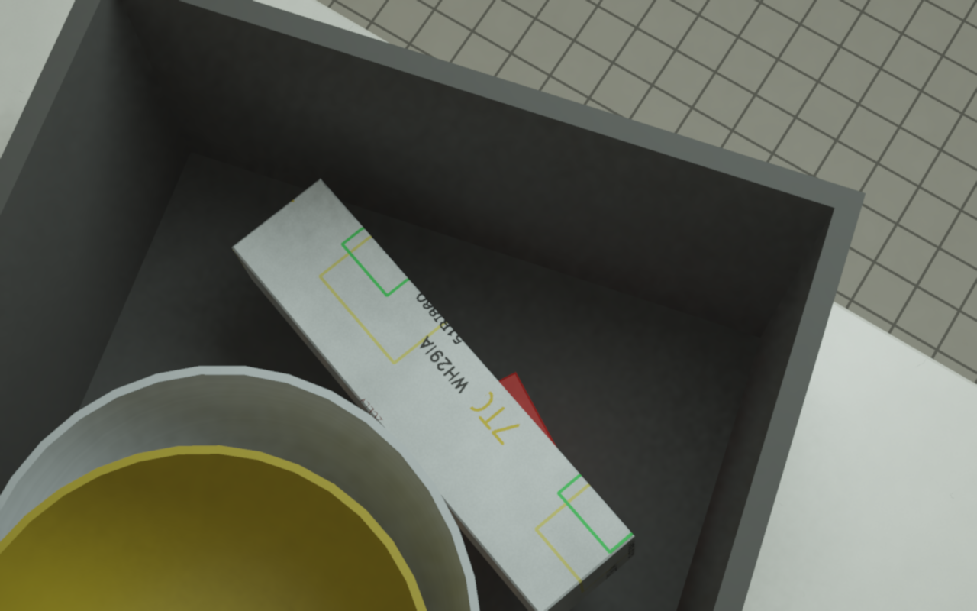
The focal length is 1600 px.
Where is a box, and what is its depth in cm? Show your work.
Position in the image: (436, 402)
Edges: (274, 213), (594, 588)
Apparent size = √((594 - 274)² + (588 - 213)²) = 493 px
True size ≈ 20.3 cm
Depth = focal length × true size / apparent size = 1600 × 20.3 / 493 = 65.9 cm
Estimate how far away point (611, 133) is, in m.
0.581
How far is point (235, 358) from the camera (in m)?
0.729
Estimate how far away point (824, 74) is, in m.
1.668
